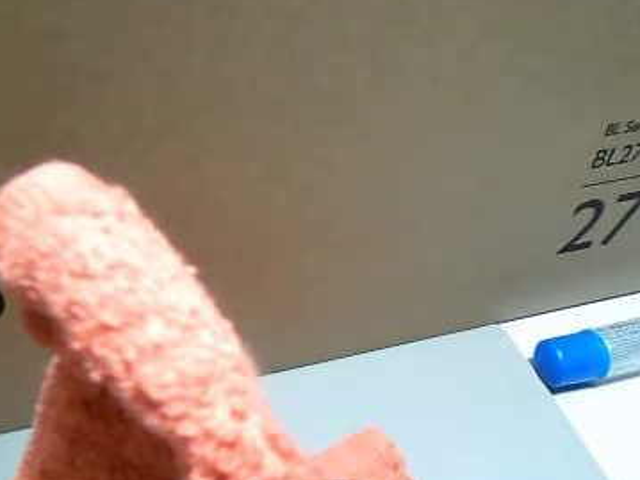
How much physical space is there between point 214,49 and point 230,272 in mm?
90

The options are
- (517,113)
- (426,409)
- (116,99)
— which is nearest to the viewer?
(116,99)

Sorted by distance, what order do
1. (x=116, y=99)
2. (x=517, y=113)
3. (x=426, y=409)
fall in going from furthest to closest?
(x=426, y=409) → (x=517, y=113) → (x=116, y=99)

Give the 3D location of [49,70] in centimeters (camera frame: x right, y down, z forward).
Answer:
(-7.5, -4.6, 18.3)

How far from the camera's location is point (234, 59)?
0.648 ft

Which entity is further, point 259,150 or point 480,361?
point 480,361

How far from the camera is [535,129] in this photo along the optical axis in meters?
0.25

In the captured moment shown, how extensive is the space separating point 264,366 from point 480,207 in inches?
4.95

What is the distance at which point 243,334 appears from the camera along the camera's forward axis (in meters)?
0.28

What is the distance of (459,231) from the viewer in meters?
0.28

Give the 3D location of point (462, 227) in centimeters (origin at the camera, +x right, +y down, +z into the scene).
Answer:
(6.3, -0.5, 27.6)

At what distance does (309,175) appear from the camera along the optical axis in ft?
0.76

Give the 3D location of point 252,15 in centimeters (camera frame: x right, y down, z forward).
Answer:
(-1.9, -6.4, 19.1)

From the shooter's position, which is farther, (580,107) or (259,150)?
(580,107)

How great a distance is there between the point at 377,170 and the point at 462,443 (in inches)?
5.23

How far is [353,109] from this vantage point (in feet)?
0.73

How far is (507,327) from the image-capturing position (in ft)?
1.09

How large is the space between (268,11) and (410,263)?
0.13 m

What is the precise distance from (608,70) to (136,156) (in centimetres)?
17.7

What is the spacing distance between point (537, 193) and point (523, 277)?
0.182 ft

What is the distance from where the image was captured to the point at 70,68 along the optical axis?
18.5cm

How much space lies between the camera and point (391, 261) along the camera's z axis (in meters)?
0.28

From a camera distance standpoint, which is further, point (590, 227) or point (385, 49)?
point (590, 227)
